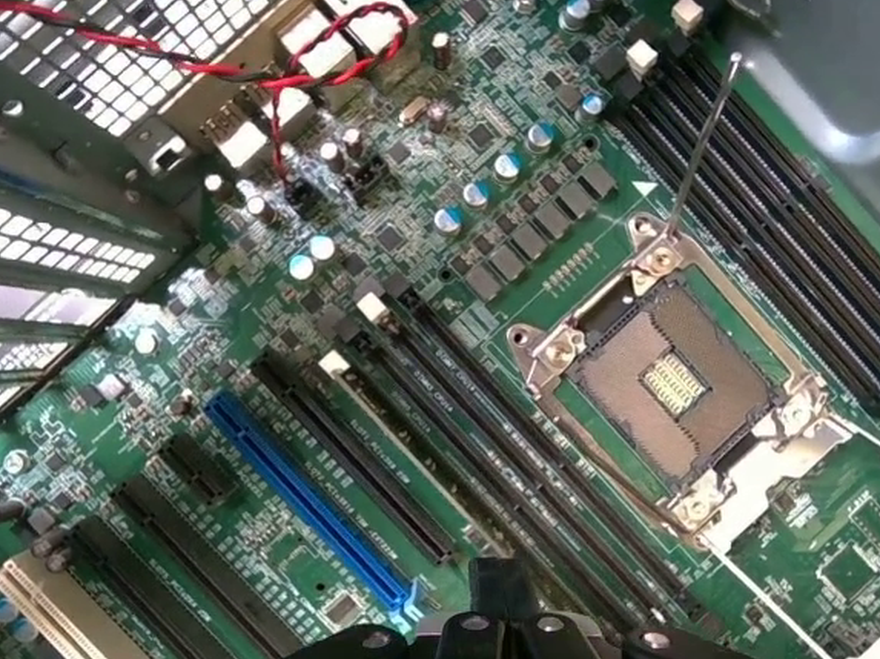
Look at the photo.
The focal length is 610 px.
(1) When the CPU socket is moved to the motherboard @ (x=472, y=283), does it go right or left in the photo?
Solution: Left
(2) Is the CPU socket too wide for gripper fingers that max out at 6 in? (yes/no)
Solution: No
(3) Does the CPU socket need to move down or up in the image so that it reaches the motherboard @ (x=472, y=283)?
Solution: Up
